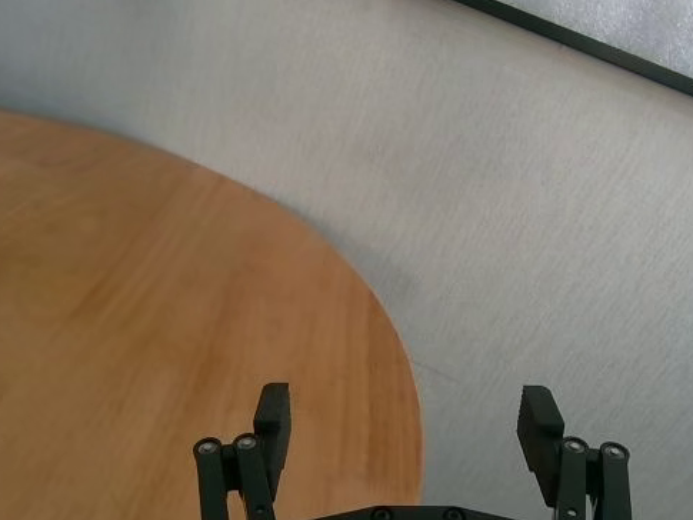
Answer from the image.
> Depth of the surface at (0, 390) from the viewer, in centimetres? Format: JSON
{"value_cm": 29.9}
> How much farther away does the surface at (632, 105) sit than the surface at (409, 497), in centimetres? Format: JSON
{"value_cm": 13.8}
> Distance of the surface at (400, 189) from the lens, in centimetres? Format: JSON
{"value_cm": 55.2}
> How far does the surface at (655, 285) lie from the point of view of this shot, in centimetres? Format: JSON
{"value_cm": 51.5}
> How far from the camera would you say the surface at (637, 496) is, in centimetres? Format: JSON
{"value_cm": 61.7}
> Tell me how far it is between the surface at (409, 497) and the surface at (0, 390). Give it in centimetres. Format: JSON
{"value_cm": 22.7}
